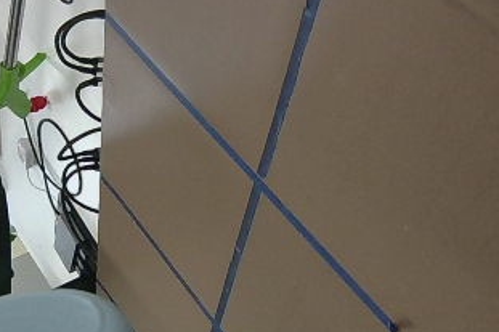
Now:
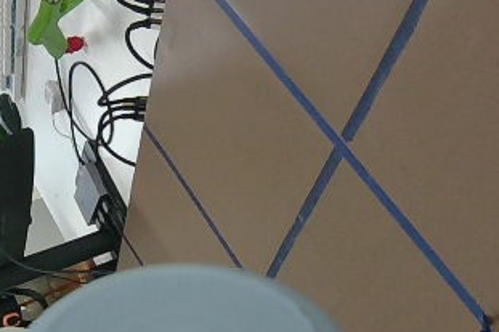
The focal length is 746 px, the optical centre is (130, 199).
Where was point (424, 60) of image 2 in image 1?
[308, 103]
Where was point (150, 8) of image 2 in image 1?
[94, 68]
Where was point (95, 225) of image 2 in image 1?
[75, 271]
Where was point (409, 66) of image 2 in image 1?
[298, 109]
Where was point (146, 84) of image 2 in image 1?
[98, 137]
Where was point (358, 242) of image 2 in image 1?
[285, 267]
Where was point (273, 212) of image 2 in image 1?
[215, 246]
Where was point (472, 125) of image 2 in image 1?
[353, 156]
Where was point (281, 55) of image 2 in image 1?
[200, 105]
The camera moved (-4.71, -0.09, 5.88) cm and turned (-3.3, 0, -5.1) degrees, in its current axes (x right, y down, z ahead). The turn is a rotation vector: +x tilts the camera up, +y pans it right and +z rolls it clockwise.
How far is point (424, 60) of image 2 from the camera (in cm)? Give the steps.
In image 1: (308, 103)
Lens distortion: small
Corrected for the turn = (308, 103) rotated by (3.3, 0, 5.1) degrees = (319, 75)
Shift in x = 319 - 424 = -105 px
Pixels from centre = 319 - 130 = 189 px
Depth = (focal length × move right - pixels from centre × move ahead) / shift = (746 × (-4.71) - 189 × 5.88) / (-105) = (-3513.66 - 1111.32) / (-105) = -4624.98 / (-105) = 44.0 cm
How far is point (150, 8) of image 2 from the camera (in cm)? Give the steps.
In image 1: (94, 68)
Lens distortion: small
Corrected for the turn = (94, 68) rotated by (3.3, 0, 5.1) degrees = (107, 21)
Shift in x = 107 - 150 = -43 px
Pixels from centre = 107 - 130 = -23 px
Depth = (focal length × move right - pixels from centre × move ahead) / shift = (746 × (-4.71) - (-23) × 5.88) / (-43) = (-3513.66 - (-135.24)) / (-43) = -3378.42 / (-43) = 78.6 cm
